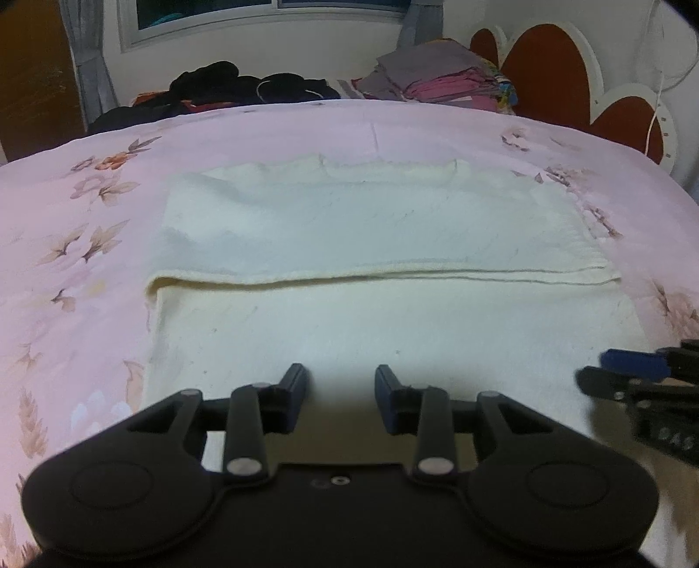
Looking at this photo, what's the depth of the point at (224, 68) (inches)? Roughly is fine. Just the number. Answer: 43
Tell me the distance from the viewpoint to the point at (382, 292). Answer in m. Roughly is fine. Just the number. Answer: 0.20
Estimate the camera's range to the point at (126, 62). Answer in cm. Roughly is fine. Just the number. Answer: 116
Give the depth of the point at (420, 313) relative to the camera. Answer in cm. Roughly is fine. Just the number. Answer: 19
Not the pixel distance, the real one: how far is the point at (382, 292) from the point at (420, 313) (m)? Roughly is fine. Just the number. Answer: 0.03
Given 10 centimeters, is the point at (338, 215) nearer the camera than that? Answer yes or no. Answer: No.
